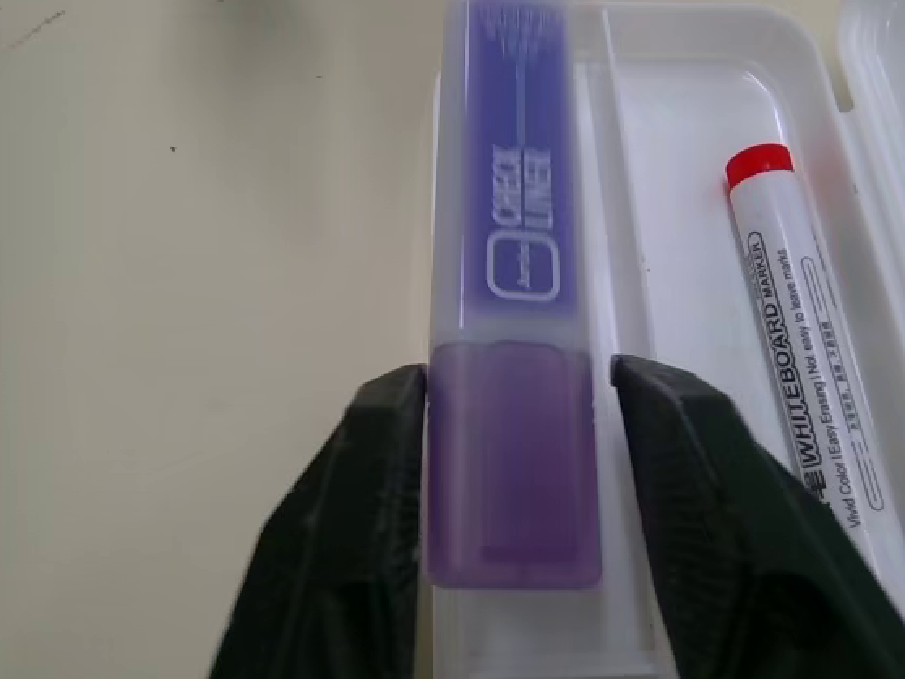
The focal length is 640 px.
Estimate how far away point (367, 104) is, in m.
0.157
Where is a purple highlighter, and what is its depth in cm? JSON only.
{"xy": [513, 498], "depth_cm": 9.2}
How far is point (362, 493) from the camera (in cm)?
6.7
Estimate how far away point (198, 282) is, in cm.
13.8
